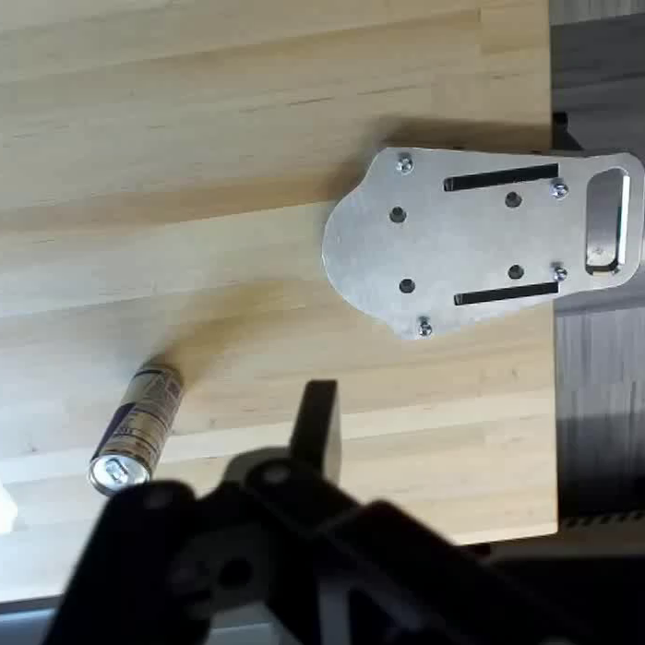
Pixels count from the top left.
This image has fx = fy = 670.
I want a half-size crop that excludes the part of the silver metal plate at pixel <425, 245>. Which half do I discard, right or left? Right
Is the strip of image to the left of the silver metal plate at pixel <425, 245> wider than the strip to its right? Yes
